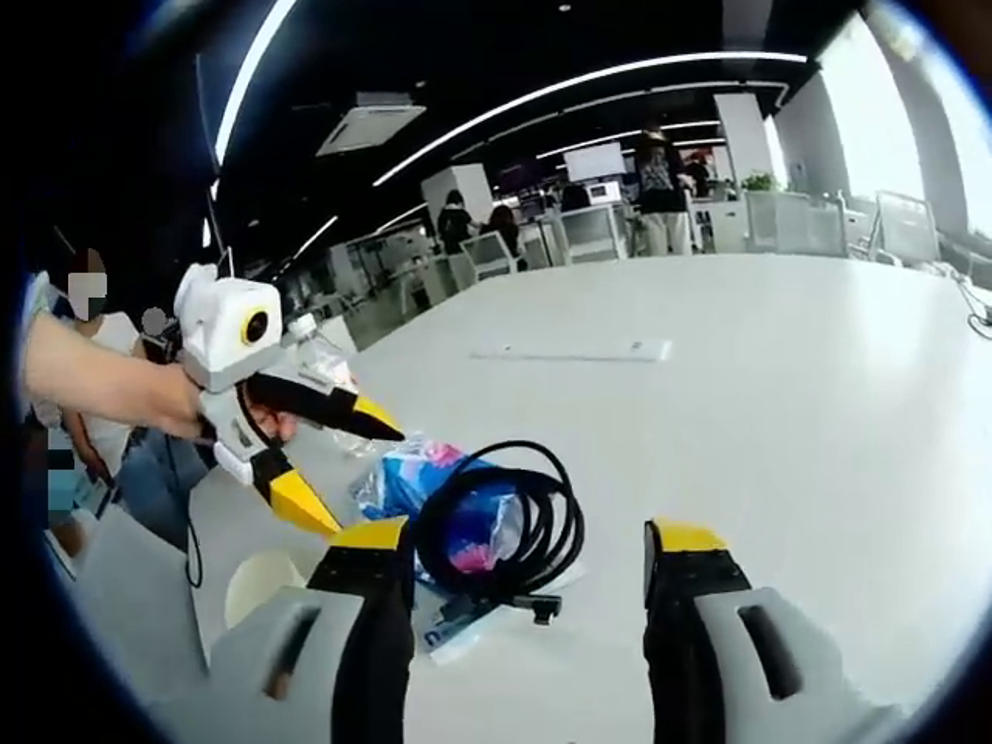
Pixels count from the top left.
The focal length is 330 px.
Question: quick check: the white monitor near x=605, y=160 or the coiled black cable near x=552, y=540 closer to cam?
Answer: coiled black cable

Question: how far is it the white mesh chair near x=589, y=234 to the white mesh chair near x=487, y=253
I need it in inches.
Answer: 40.6

